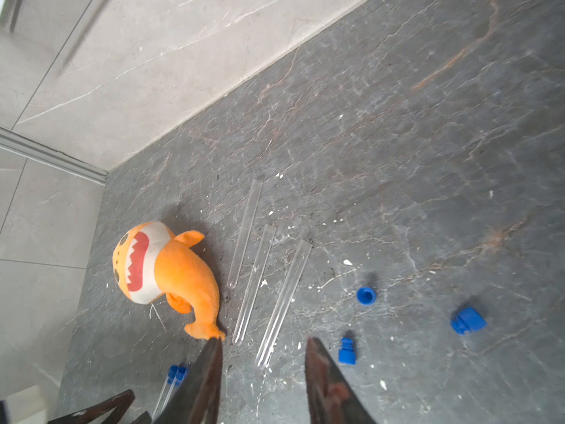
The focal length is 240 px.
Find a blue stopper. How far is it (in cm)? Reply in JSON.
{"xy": [467, 321], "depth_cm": 18.1}
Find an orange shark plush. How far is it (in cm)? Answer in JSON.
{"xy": [156, 265], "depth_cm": 33.6}
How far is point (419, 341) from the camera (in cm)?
20.6
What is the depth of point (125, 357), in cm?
44.4
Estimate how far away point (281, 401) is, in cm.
26.0
